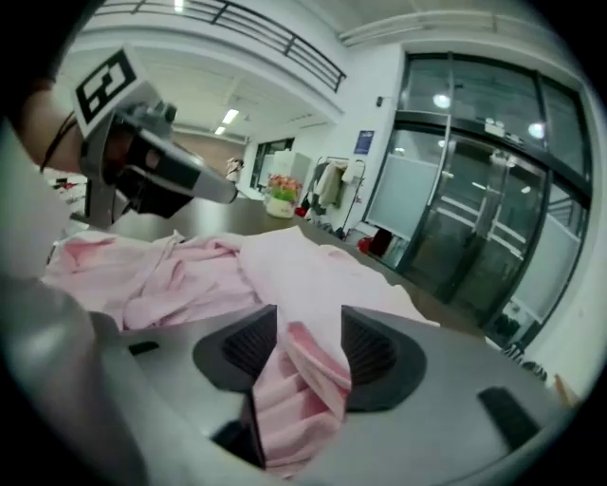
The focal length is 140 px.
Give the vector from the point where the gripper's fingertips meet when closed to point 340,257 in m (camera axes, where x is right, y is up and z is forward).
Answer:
(0.101, -0.002, 0.279)

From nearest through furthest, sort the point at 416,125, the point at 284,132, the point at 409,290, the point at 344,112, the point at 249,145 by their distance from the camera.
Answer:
the point at 409,290, the point at 416,125, the point at 344,112, the point at 284,132, the point at 249,145

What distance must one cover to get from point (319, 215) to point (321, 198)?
549 millimetres

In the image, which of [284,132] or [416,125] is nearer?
[416,125]

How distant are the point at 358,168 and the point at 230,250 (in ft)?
7.622

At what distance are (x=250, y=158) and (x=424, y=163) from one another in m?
6.683

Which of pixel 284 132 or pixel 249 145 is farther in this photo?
pixel 249 145

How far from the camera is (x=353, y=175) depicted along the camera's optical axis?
2.059m

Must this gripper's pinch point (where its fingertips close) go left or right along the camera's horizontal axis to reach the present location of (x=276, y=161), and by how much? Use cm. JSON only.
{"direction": "left", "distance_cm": 71.3}

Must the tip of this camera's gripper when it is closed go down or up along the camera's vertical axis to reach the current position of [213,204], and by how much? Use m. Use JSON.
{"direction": "up", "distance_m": 0.196}

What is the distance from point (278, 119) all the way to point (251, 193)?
3.260 m

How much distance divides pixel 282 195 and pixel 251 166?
6.619 metres

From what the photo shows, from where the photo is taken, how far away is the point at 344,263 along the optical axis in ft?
1.201

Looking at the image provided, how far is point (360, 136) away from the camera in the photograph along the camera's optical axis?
206.7cm

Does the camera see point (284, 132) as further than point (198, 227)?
Yes

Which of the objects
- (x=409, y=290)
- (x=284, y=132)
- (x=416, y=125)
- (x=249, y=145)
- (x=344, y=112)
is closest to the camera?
(x=409, y=290)

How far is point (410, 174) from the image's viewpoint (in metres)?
1.848

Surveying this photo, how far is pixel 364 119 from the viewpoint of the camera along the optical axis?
1.963 metres

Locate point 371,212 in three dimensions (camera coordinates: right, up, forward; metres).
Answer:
(1.175, 0.460, 2.410)

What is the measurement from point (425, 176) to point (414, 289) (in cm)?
226.0

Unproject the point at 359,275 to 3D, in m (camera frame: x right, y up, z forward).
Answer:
(0.132, -0.093, 0.330)

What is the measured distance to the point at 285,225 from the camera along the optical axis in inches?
21.66

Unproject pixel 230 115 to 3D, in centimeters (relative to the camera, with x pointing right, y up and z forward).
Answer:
(-182.2, 298.3, 260.2)

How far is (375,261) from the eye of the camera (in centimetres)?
47.3

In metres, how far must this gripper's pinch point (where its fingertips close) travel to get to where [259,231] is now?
0.362

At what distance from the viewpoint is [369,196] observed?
2305 mm

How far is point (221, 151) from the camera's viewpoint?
543.4cm
